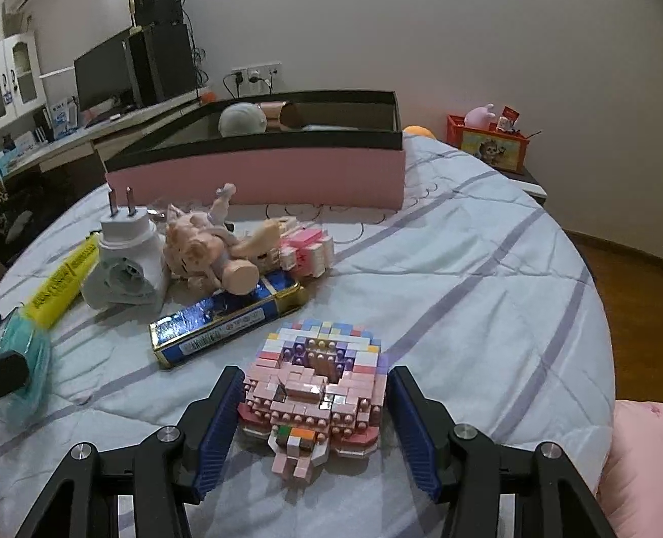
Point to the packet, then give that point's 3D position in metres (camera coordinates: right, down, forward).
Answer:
(228, 323), at (-0.047, 0.025, 0.138)

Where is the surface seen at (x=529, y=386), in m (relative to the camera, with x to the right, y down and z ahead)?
(0.087, 0.048, 0.109)

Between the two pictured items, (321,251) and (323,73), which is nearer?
(321,251)

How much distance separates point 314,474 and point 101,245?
156mm

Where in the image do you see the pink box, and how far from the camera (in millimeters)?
(265, 171), 225 millimeters

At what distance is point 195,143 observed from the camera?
218mm

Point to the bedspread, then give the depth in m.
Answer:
[472,277], 0.163 m

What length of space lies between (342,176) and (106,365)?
0.633 ft

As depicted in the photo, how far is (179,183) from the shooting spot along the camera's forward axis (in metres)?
0.242

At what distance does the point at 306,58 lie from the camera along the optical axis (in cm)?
114.3

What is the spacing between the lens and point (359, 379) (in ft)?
0.320

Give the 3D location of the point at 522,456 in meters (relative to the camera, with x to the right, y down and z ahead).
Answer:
(0.054, 0.050, 0.063)

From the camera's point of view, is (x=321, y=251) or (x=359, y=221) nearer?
(x=321, y=251)

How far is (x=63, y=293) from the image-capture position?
0.492 ft

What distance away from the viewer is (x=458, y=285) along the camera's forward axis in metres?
0.158

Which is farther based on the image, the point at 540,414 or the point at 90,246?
the point at 90,246

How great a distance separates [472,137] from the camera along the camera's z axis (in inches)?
41.28

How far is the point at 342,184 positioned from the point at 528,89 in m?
1.400

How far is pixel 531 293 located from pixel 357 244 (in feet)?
0.358

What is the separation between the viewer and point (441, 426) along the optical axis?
7.7cm
